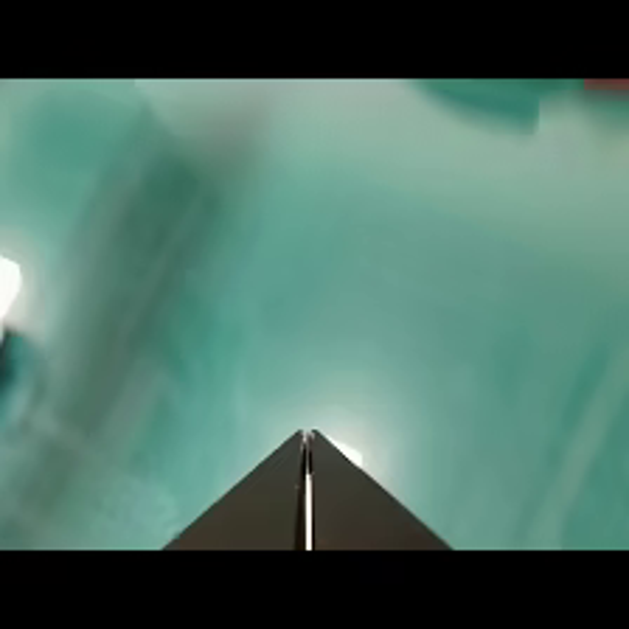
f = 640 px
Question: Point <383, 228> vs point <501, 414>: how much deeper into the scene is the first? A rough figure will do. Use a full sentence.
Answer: From the camera, point <383, 228> is more distant than point <501, 414> by 73 mm.

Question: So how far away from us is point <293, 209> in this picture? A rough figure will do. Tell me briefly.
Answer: Along the camera's viewing axis, point <293, 209> is 593 mm out.

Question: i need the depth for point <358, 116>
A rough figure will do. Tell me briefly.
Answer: The distance between the lens and point <358, 116> is 599 mm.

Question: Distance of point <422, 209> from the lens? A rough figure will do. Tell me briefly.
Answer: By my estimate, point <422, 209> is 554 mm from the camera.

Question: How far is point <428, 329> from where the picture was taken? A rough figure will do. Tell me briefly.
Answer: Measured from the camera, point <428, 329> is 522 mm away.

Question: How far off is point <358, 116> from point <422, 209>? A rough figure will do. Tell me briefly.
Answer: The estimated distance from point <358, 116> to point <422, 209> is 117 mm.

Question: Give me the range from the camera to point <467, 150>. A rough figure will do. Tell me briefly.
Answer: Point <467, 150> is at a depth of 555 mm.

